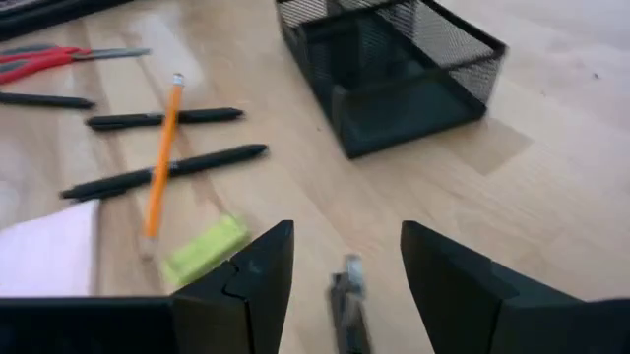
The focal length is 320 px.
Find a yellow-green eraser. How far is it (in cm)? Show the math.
Position in the image: (202, 255)
Opposite edges: (167, 280), (243, 223)
Size in pixels = sqrt((243 - 167)^2 + (280 - 223)^2) = 95 px
Actual size ≈ 5.0 cm
Depth = focal length * actual size / size in pixels = 320 * 5.0 / 95 = 16.8 cm
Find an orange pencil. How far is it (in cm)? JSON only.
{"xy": [160, 172], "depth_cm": 21.5}
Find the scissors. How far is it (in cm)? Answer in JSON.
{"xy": [25, 60], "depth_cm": 37.4}
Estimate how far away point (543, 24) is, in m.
0.294
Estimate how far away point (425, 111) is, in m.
0.227
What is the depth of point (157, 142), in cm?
25.7
